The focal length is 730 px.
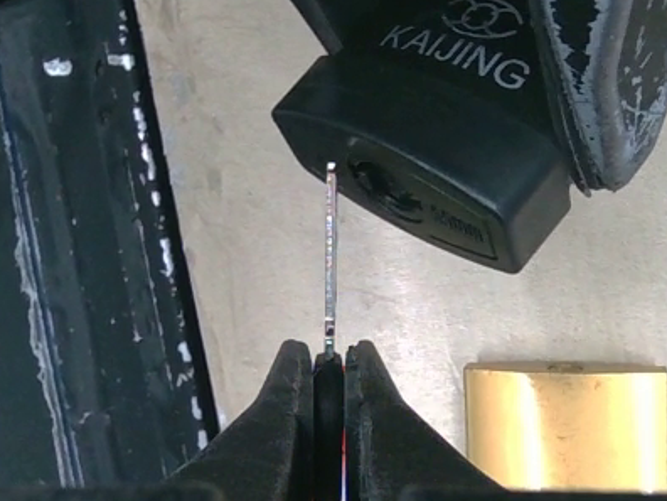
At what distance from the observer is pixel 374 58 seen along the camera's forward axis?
13.6 cm

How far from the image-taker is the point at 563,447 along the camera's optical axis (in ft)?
0.670

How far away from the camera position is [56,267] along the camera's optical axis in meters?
0.286

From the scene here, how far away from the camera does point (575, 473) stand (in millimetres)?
203

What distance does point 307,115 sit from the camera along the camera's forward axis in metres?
0.137

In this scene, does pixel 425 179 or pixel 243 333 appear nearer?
pixel 425 179

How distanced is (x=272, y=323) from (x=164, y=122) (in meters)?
0.084

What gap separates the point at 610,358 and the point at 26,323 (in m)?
0.217

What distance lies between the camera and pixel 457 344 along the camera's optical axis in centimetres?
23.2

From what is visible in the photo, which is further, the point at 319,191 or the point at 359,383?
the point at 319,191

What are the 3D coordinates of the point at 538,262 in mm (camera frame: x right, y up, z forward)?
(62, -4, 222)

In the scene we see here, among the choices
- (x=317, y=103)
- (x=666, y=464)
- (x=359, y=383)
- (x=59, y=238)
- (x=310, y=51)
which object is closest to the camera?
(x=359, y=383)

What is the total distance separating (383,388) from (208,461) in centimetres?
3.5

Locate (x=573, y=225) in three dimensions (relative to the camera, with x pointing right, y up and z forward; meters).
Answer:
(0.071, 0.007, 0.218)

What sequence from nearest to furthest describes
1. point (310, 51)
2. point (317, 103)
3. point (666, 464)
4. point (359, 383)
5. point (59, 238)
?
point (359, 383), point (317, 103), point (666, 464), point (310, 51), point (59, 238)

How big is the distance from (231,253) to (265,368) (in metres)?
0.042

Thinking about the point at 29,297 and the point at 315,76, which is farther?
the point at 29,297

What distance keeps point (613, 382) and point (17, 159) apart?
0.767 ft

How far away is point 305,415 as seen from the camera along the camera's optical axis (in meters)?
0.101

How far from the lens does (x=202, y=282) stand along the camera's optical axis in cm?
26.7

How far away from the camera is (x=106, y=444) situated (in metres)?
0.279

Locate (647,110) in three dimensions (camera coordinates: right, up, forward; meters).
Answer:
(0.050, 0.022, 0.117)

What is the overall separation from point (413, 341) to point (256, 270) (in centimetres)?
6.1
